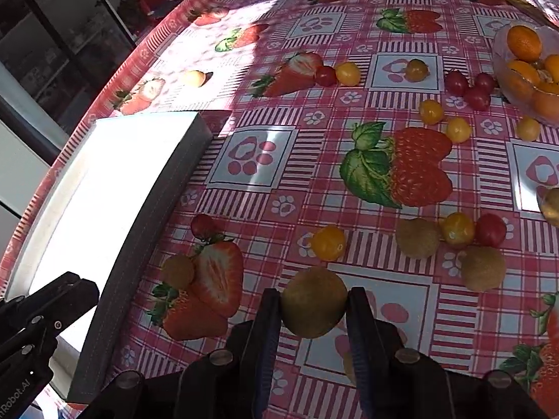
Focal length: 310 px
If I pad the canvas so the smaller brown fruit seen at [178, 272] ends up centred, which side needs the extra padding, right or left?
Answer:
left
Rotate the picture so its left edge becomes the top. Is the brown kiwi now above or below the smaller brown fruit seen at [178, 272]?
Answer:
below
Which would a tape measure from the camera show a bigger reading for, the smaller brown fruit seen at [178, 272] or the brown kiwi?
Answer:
the smaller brown fruit
